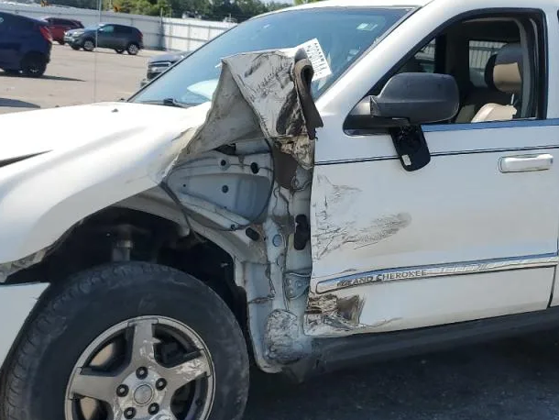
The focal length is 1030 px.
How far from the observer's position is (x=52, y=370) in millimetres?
3347

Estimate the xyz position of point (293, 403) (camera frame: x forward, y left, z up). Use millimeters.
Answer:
(4704, -65, -896)

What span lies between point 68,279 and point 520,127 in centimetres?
208

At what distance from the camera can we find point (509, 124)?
4.40 m

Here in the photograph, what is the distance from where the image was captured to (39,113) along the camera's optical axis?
4.35 m

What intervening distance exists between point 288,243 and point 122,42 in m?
44.9

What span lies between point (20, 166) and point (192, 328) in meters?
0.80

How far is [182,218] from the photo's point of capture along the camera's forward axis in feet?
12.2

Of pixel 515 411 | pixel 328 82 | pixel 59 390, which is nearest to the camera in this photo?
pixel 59 390

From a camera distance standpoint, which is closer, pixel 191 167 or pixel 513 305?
pixel 191 167

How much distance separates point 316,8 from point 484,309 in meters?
1.63

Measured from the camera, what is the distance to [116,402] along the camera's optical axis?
3502mm

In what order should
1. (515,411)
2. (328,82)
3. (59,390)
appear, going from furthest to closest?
(515,411)
(328,82)
(59,390)

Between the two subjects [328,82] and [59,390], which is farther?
[328,82]

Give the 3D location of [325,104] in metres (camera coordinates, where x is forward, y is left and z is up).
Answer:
(3.90, -0.17, 0.39)

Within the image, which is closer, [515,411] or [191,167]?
[191,167]

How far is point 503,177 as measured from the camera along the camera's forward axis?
4324mm

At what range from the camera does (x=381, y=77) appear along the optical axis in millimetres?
4050

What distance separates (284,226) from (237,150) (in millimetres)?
330

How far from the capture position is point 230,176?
3809 mm

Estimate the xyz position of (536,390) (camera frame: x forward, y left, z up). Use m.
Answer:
(5.15, -1.31, -0.91)

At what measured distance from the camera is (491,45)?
4931mm

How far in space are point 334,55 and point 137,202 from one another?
44.1 inches
